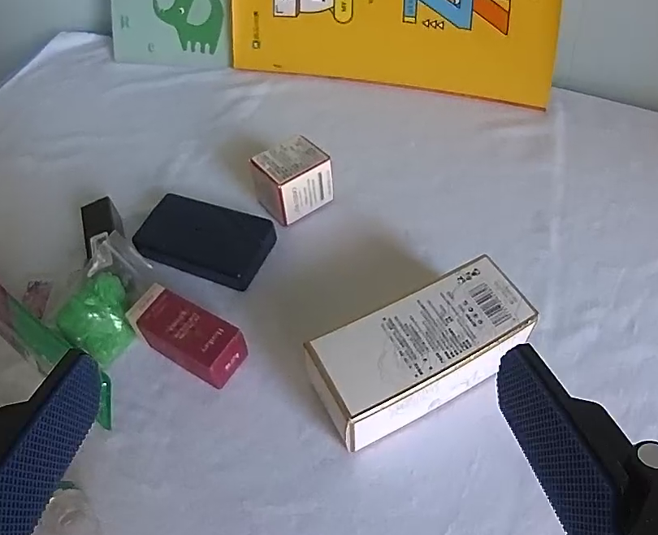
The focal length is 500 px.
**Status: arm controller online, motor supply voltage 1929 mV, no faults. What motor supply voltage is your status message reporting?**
My motor supply voltage is reported as 1929 mV.

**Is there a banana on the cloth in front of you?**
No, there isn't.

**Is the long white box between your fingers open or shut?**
Shut

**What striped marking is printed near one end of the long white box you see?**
A barcode

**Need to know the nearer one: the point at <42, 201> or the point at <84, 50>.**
the point at <42, 201>

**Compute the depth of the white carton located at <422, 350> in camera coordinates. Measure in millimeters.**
229 millimetres

